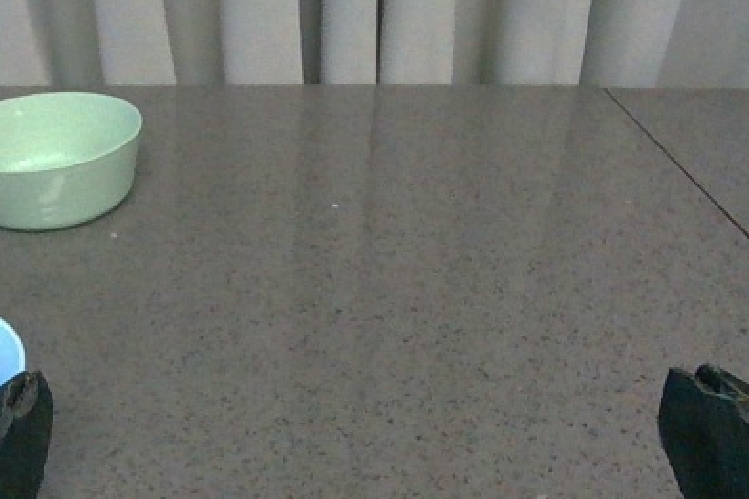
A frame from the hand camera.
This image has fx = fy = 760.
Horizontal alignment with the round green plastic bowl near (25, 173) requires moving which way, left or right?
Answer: left
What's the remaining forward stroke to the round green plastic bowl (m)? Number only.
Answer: 0.277
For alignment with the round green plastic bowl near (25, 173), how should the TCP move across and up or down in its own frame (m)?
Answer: 0.138 to the left, 0.109 down
